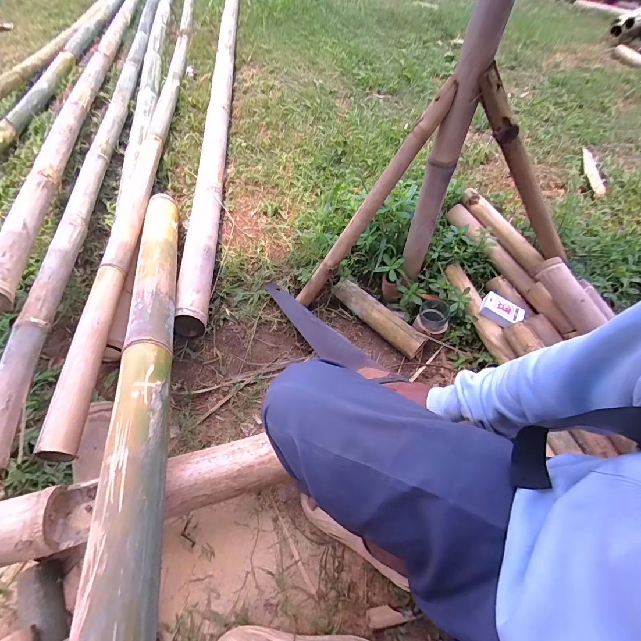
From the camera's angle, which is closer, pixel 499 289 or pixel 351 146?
pixel 499 289

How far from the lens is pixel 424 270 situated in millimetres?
878

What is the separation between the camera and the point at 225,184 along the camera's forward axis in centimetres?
111.4

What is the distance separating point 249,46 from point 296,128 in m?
0.841

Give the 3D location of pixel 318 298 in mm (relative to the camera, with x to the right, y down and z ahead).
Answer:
(-6, -60, 930)

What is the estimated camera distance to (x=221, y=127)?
3.982 ft

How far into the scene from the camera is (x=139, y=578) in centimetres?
37.1

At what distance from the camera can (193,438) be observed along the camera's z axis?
72.0 centimetres

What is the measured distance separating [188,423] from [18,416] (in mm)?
291

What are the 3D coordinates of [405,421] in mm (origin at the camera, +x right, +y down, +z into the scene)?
(89, 105, 350)

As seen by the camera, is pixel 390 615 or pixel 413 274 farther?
pixel 413 274

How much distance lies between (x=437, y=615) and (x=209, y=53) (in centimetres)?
235.1

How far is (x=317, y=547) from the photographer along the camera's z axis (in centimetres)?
61.5

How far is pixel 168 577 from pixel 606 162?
1.627 metres

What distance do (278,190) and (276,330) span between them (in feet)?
1.592

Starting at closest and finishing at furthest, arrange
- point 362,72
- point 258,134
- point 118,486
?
point 118,486 < point 258,134 < point 362,72

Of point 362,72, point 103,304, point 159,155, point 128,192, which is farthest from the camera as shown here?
point 362,72

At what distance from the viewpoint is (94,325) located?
2.192 feet

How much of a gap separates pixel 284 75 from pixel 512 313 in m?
1.435

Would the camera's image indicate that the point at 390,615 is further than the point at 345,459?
Yes

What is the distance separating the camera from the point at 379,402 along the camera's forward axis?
0.366 meters

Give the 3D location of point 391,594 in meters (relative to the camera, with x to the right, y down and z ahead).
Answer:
(0.123, 0.475, 0.582)

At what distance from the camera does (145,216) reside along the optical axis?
91.4 cm
